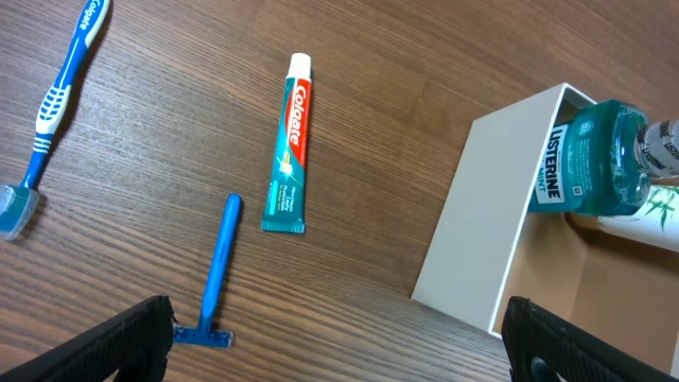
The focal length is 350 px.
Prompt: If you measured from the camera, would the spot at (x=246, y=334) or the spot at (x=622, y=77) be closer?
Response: Closer: the spot at (x=246, y=334)

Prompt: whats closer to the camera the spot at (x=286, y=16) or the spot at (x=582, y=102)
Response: The spot at (x=582, y=102) is in front.

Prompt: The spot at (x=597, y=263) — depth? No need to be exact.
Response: Its depth is about 0.35 metres.

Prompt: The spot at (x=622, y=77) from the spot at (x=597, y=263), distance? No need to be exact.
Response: Close to 0.23 metres.

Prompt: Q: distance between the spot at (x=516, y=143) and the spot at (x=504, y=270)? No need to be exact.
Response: The distance is about 0.10 metres.

